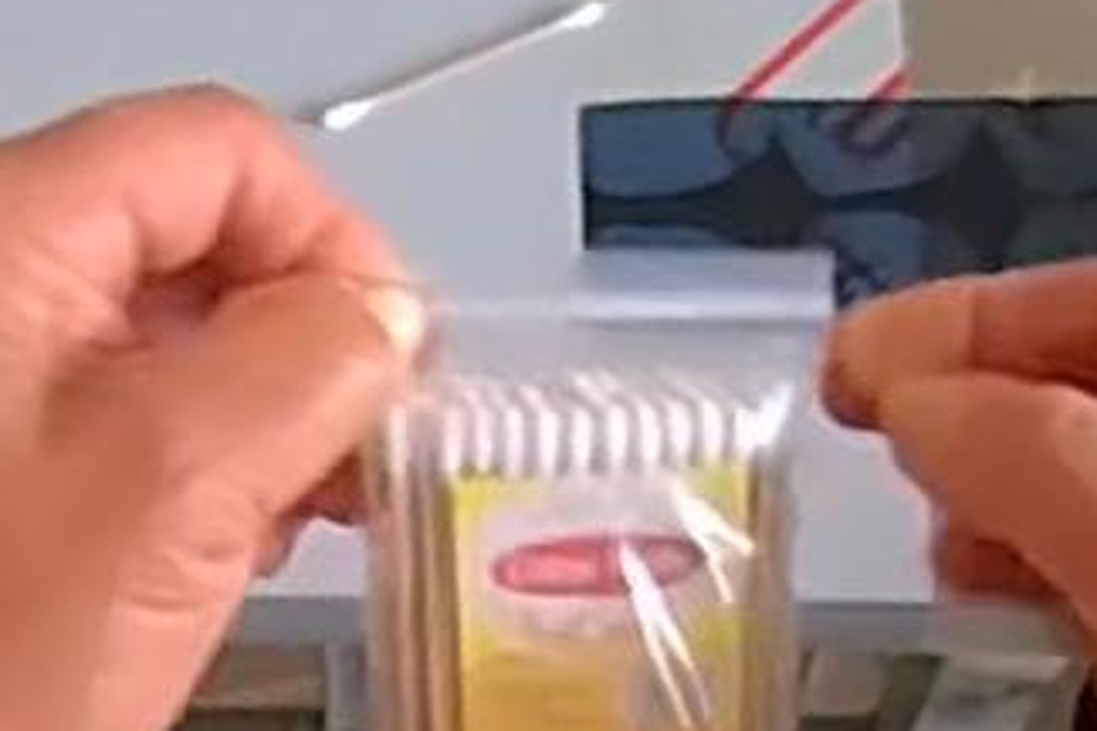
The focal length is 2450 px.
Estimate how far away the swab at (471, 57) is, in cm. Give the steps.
Edge pixels: (306, 126), (611, 4)
Actual size: about 7.9 cm
Size in the image = sqrt((611 - 306)^2 + (126 - 4)^2) = 328 px
Distance from the camera = focal length * actual size / size in the image = 2450 * 7.9 / 328 = 59.0 cm
